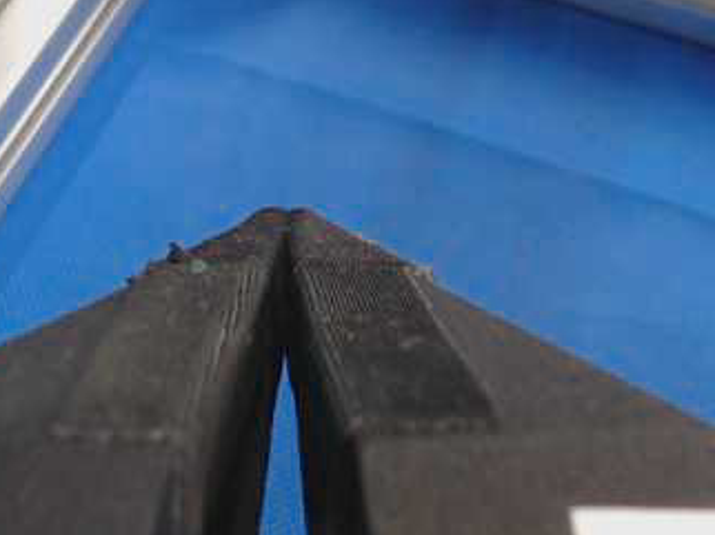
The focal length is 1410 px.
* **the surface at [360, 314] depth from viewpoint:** 10.9 centimetres
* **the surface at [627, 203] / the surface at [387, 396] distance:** 21.3 centimetres
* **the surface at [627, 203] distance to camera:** 29.2 centimetres
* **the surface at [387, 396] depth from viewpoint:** 8.8 centimetres
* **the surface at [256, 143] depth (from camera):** 29.2 centimetres
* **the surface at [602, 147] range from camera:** 30.1 centimetres
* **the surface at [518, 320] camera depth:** 27.3 centimetres
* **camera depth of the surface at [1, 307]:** 26.2 centimetres
